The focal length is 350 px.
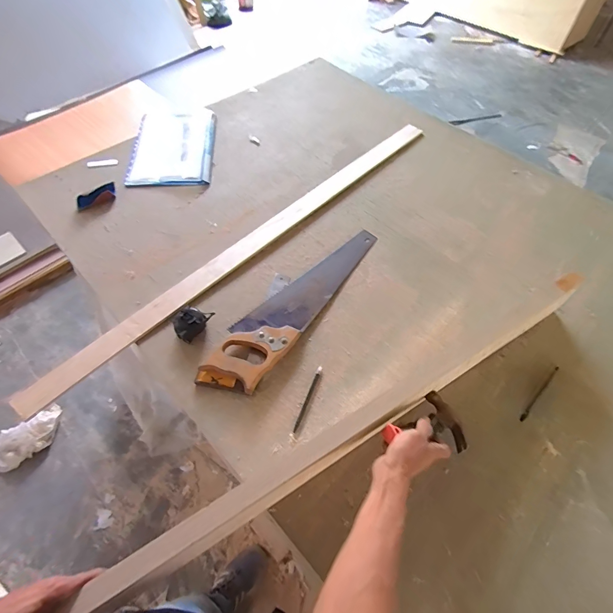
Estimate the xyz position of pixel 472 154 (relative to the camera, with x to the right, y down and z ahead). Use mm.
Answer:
(528, -483, 1130)

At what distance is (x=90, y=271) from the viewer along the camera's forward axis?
2.628 feet

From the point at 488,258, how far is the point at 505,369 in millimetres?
293

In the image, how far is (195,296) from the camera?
2.619 ft

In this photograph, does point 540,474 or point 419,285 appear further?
point 419,285

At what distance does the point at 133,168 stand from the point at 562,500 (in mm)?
1229

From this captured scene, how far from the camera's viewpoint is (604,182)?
2180 millimetres

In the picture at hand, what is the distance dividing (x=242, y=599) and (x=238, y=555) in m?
0.121

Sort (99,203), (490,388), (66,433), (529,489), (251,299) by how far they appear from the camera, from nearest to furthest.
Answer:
(529,489), (490,388), (251,299), (99,203), (66,433)

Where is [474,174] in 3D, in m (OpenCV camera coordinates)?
(0.505, -0.396, 1.067)

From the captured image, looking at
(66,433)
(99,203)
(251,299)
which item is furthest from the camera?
(66,433)

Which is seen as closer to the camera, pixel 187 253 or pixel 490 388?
pixel 490 388

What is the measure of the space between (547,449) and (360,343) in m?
0.380

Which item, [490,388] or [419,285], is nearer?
[490,388]

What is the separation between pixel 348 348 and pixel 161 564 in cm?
46.7

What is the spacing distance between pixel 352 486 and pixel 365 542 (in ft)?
0.587

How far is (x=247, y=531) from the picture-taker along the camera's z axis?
1190 mm

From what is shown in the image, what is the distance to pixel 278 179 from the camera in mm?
1055

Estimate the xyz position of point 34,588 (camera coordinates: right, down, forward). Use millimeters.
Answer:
(-312, 325, 407)

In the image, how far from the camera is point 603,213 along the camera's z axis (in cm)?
98.1

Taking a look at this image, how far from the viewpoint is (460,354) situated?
2.033ft

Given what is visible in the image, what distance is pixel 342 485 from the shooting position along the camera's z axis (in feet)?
1.959

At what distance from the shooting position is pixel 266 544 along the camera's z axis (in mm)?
1167
